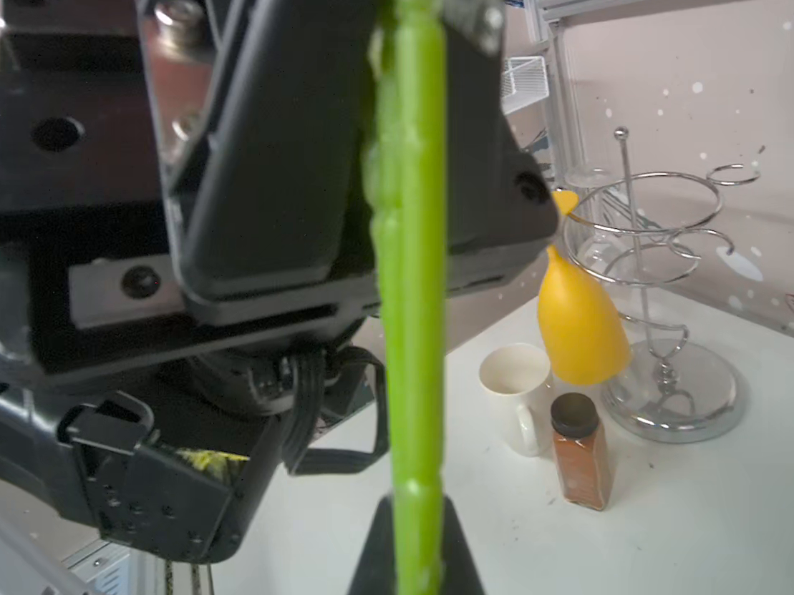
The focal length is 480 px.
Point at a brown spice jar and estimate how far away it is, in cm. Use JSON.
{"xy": [579, 454], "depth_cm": 45.3}
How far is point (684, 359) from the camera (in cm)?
58.8
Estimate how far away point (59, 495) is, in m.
0.181
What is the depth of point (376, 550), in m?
0.078
